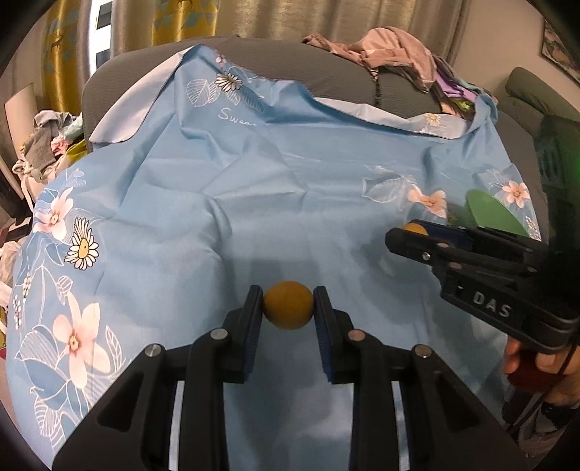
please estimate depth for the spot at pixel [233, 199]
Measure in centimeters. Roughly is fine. 23
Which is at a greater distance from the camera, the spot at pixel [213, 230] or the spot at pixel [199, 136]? spot at pixel [199, 136]
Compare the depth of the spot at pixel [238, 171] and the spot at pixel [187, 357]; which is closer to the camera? spot at pixel [187, 357]
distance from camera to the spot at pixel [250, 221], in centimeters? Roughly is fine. 24
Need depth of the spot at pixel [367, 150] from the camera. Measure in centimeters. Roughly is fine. 41
